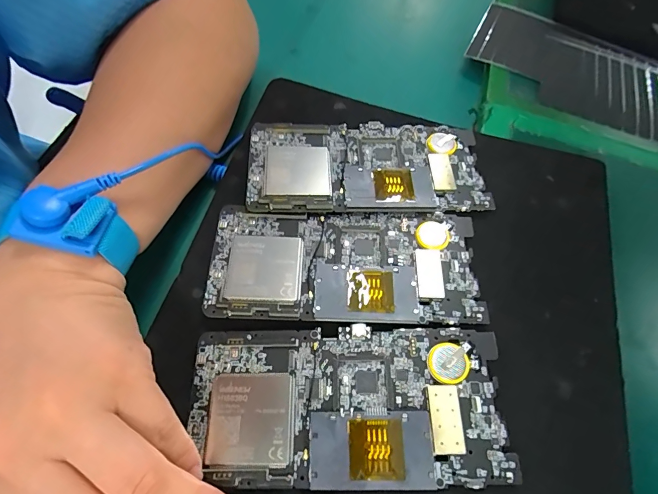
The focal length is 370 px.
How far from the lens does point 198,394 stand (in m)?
0.192

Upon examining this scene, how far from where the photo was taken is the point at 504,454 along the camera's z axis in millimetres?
173

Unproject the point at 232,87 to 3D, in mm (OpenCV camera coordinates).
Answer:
(-61, -101, 237)

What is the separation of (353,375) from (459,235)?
0.106 meters

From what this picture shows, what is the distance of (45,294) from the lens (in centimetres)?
15.0

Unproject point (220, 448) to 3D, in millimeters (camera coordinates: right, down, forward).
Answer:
(-52, 96, 178)

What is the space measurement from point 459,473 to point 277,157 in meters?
0.202

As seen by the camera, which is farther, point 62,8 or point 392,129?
point 392,129

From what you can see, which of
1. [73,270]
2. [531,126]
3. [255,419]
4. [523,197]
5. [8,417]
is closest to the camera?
[8,417]

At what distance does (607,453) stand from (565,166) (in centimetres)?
17.5

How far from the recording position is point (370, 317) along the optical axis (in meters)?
0.203

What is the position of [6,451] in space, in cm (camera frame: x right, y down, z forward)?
(-10.5, 6.7, 12.1)

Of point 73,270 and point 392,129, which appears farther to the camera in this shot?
point 392,129

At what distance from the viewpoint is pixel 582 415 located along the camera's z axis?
0.611 feet

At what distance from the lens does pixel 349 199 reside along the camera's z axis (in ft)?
0.760

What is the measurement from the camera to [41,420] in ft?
0.413

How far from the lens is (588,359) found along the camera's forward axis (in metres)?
0.193

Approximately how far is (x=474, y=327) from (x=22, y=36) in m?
0.281

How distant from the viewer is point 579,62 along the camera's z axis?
0.339m

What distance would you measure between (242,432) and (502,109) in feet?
0.966

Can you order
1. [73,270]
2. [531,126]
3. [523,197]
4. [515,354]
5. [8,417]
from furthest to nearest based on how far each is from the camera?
[531,126] → [523,197] → [515,354] → [73,270] → [8,417]

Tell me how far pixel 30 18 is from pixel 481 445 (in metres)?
0.304

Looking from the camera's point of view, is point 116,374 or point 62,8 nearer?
point 116,374
